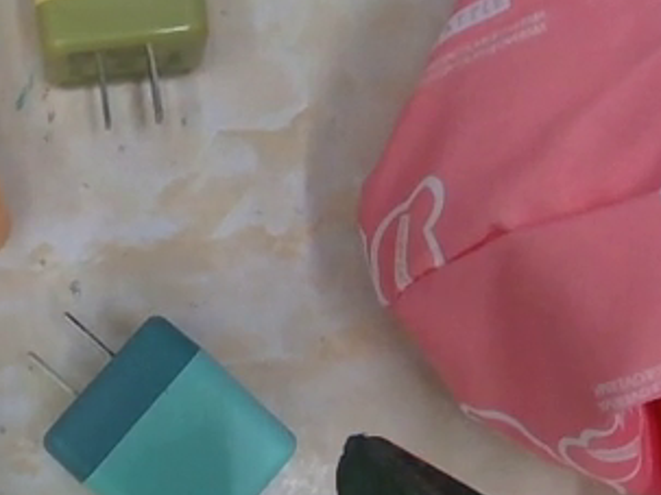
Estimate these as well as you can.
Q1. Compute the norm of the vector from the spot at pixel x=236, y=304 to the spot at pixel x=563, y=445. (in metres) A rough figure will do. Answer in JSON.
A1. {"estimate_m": 0.08}

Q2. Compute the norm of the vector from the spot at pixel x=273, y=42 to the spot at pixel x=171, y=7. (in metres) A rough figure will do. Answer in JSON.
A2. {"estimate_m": 0.04}

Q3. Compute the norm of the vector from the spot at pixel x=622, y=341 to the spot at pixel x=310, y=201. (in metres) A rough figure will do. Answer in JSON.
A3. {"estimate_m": 0.10}

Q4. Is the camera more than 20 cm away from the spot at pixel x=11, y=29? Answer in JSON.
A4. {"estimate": true}

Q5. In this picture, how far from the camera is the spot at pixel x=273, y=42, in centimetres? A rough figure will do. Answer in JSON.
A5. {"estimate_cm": 26}

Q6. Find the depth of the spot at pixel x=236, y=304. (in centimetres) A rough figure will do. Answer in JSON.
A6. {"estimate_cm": 24}

